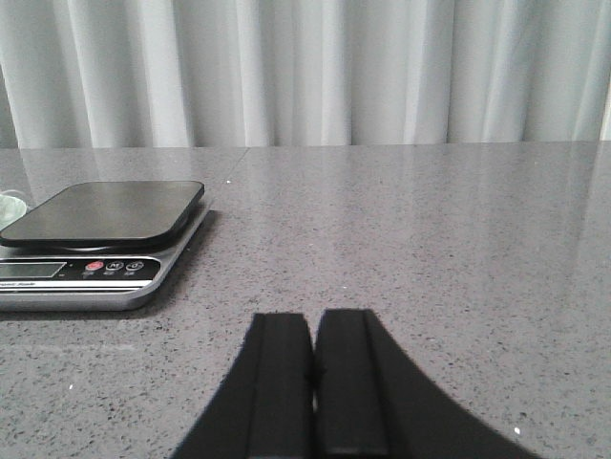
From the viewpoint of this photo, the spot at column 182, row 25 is 0.76 m away.
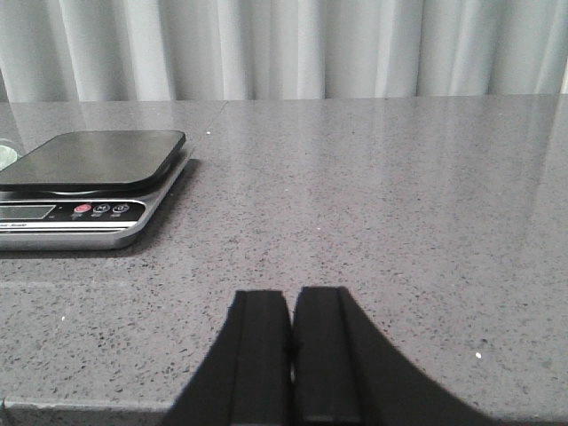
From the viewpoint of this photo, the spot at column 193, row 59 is 0.78 m away.
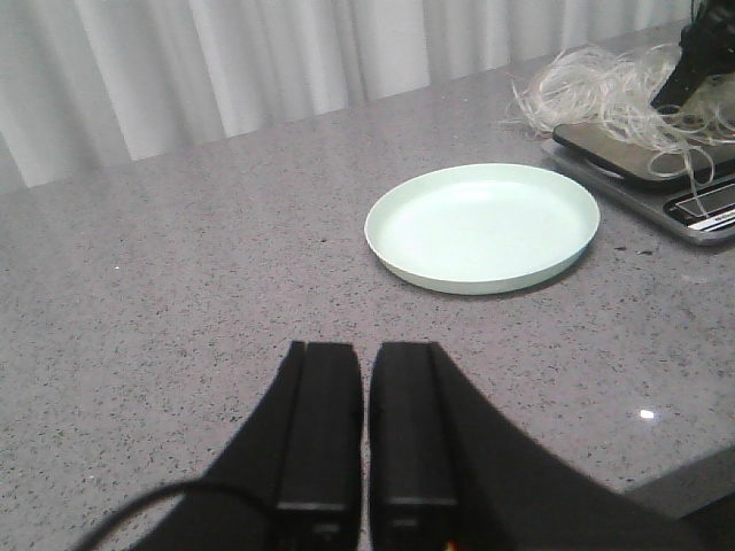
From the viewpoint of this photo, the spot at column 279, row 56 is 0.78 m away.
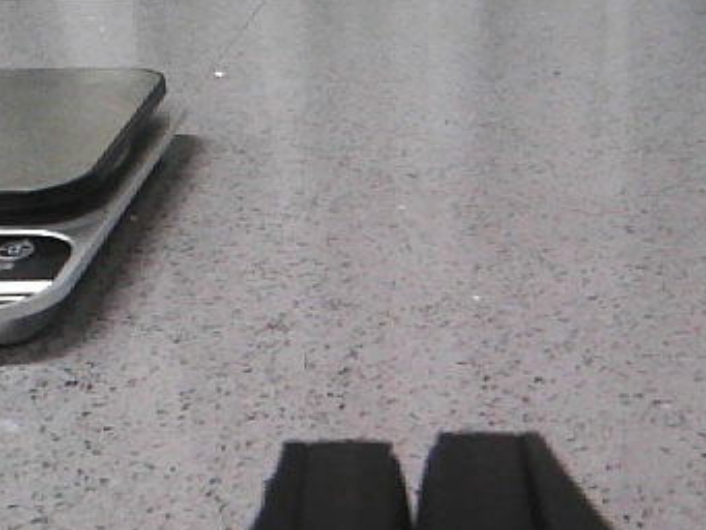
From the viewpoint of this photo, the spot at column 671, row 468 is 0.26 m away.
